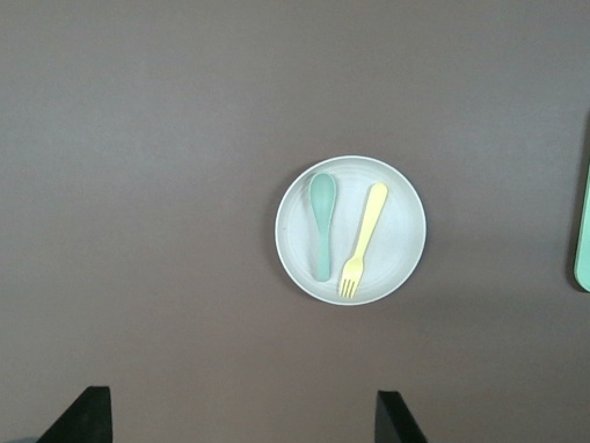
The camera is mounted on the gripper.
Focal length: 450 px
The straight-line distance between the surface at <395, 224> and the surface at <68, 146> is 0.458 metres.
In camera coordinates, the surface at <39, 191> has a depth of 0.605 metres.
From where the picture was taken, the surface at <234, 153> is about 0.611 metres away.
